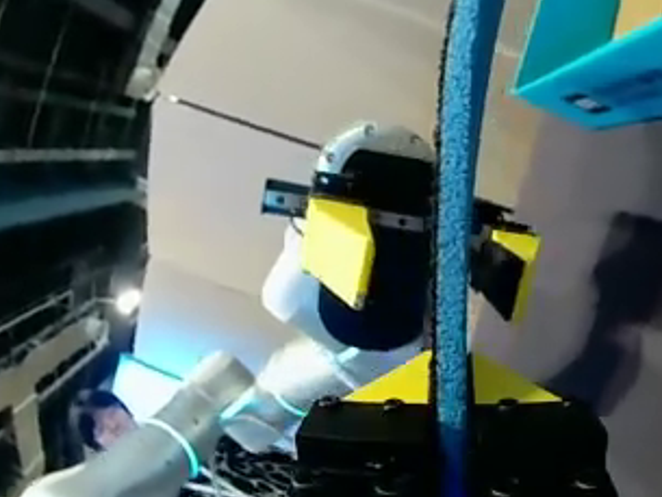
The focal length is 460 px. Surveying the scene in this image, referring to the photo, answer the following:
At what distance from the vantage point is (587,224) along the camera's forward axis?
21.41 inches

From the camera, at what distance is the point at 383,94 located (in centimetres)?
160.1

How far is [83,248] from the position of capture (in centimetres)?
574.2

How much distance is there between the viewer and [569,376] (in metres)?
0.493

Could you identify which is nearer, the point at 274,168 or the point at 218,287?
the point at 274,168

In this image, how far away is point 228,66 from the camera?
1575mm

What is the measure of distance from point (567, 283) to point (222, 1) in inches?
64.45

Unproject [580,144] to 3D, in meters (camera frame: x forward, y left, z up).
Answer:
(0.615, -0.381, 0.158)

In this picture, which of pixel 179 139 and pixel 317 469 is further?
pixel 179 139

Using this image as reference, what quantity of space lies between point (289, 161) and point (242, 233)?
390 mm

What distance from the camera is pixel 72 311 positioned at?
586.1 cm

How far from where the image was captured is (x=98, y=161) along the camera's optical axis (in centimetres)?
580.6

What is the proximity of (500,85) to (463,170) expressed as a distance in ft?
5.764

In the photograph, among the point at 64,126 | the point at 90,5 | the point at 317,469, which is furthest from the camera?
the point at 64,126

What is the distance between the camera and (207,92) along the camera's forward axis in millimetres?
1568

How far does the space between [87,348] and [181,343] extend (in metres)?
5.378

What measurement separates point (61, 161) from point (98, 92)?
3.174 ft

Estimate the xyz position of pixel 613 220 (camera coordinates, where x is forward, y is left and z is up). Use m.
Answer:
(0.481, -0.341, 0.028)

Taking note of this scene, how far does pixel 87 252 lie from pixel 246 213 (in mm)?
5186

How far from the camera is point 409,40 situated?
5.312 ft

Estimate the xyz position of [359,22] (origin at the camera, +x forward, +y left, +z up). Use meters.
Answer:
(1.618, -0.076, 0.865)

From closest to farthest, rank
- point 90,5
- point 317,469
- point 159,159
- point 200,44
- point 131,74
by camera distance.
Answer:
point 317,469 < point 200,44 < point 159,159 < point 90,5 < point 131,74
